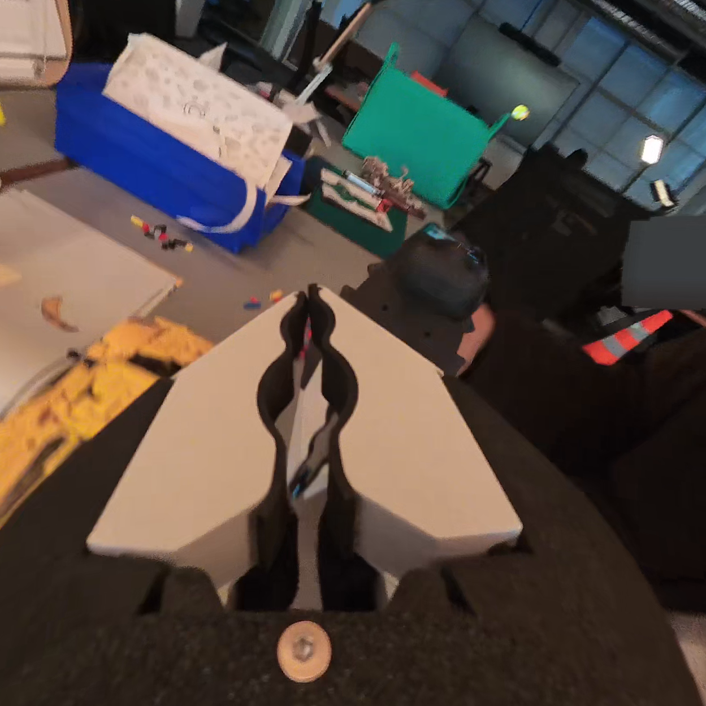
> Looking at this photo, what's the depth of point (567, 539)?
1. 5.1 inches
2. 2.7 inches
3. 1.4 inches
2
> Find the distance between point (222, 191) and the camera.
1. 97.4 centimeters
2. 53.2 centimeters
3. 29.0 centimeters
2
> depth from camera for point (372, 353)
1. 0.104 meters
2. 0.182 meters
1
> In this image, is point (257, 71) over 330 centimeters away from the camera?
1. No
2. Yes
1
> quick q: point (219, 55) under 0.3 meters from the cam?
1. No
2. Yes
1
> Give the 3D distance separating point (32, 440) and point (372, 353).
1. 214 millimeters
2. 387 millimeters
1
